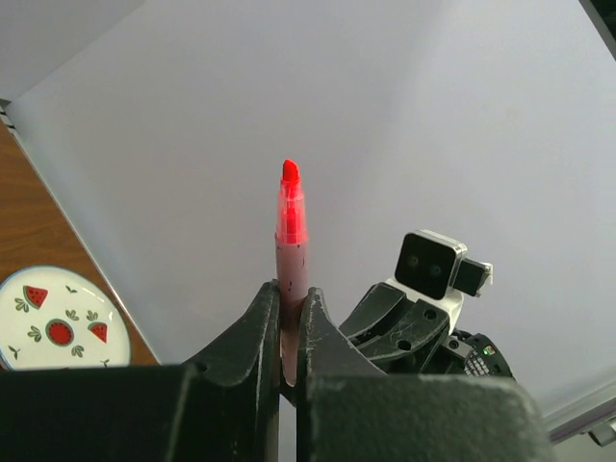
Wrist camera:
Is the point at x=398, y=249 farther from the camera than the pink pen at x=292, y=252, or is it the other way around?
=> The point at x=398, y=249 is the farther one.
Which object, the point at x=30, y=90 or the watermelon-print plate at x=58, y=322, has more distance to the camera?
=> The point at x=30, y=90 sits farther back.
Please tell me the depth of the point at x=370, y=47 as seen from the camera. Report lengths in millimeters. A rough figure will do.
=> About 644 millimetres from the camera.
